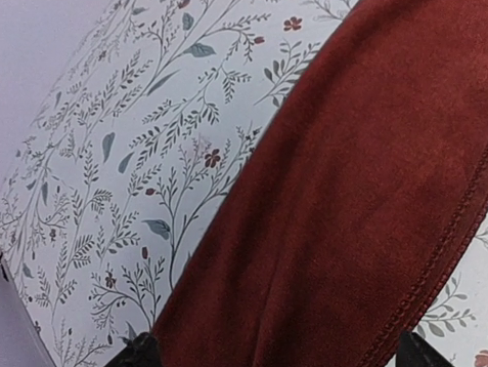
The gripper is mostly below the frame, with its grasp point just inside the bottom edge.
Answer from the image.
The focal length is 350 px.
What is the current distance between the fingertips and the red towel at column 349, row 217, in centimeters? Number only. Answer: 11.4
